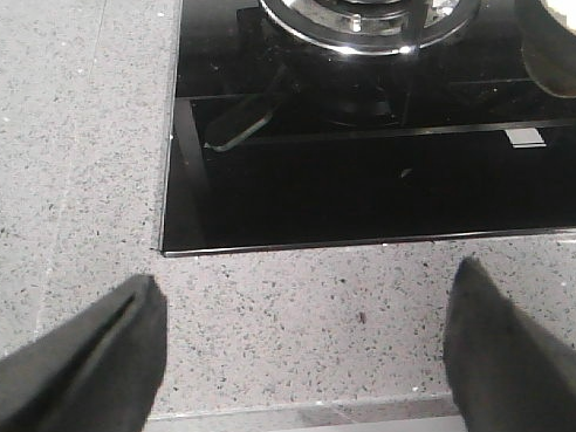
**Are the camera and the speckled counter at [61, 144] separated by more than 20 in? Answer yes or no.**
No

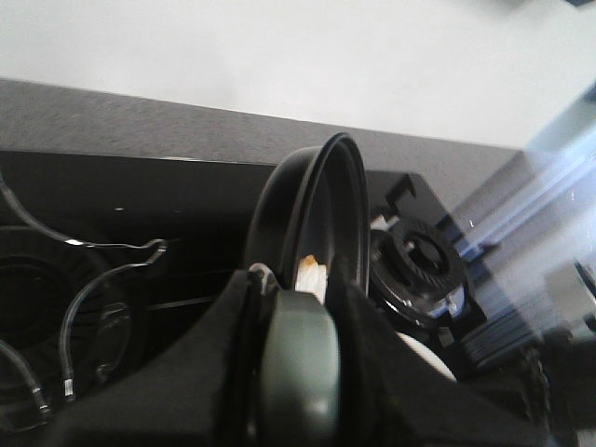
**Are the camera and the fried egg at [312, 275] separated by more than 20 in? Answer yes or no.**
No

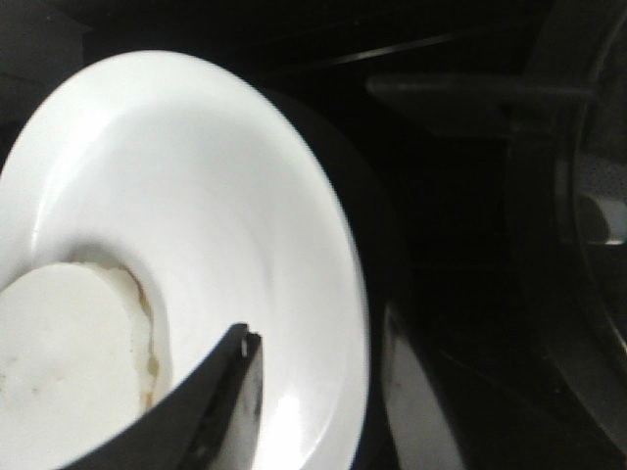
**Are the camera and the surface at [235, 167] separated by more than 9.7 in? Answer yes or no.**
No

